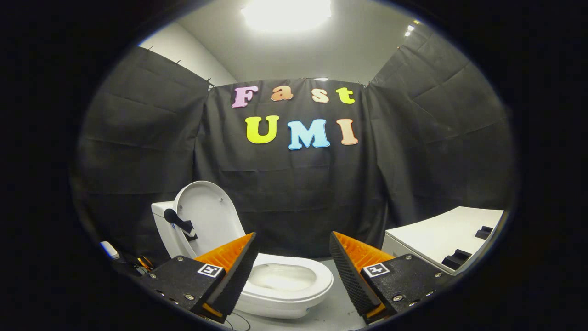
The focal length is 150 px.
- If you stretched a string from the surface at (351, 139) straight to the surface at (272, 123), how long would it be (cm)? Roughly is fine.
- 75 centimetres
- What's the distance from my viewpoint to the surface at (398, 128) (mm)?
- 917 millimetres
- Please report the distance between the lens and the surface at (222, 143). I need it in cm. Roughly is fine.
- 129 centimetres
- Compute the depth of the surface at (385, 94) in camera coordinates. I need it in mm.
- 1034 millimetres
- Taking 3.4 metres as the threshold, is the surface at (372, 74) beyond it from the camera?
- nope
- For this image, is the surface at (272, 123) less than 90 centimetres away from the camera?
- nope
